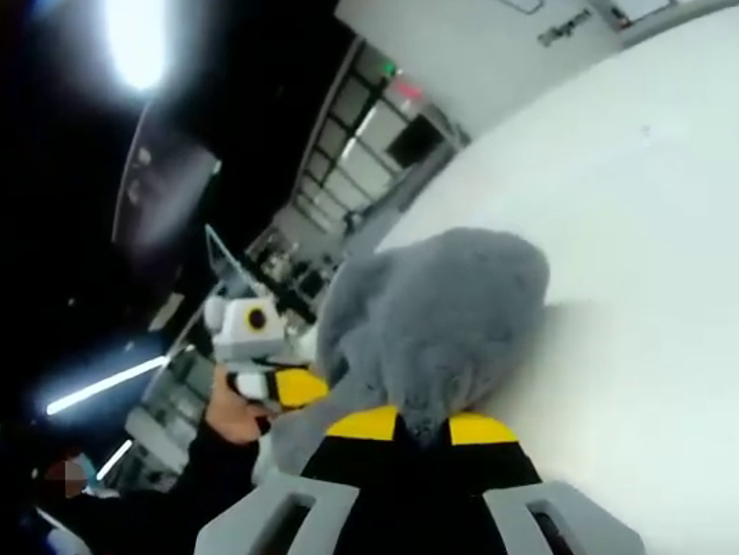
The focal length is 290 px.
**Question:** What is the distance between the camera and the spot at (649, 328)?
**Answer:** The depth is 82mm.

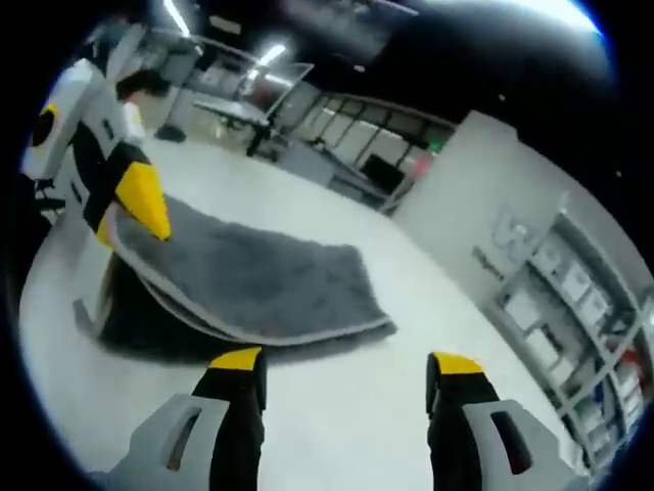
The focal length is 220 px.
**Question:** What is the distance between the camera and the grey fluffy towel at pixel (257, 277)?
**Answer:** The depth is 203mm.

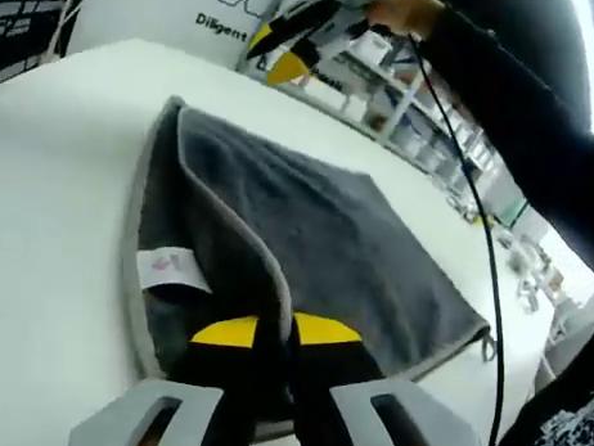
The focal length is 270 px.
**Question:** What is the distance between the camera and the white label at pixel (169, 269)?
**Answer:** The depth is 124mm.

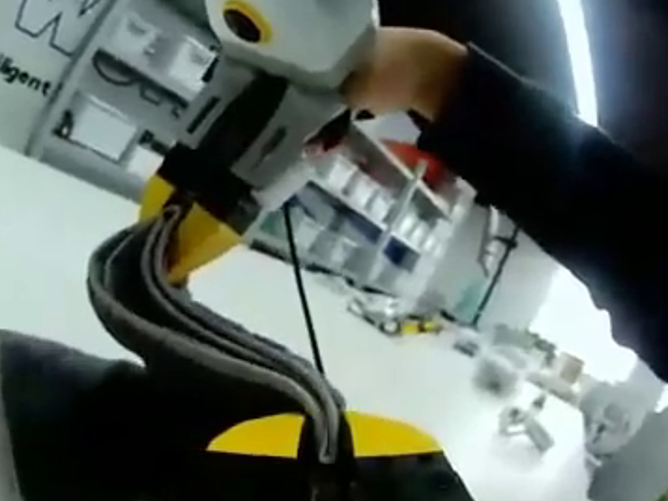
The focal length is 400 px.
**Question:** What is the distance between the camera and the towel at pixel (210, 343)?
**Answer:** The depth is 135mm.

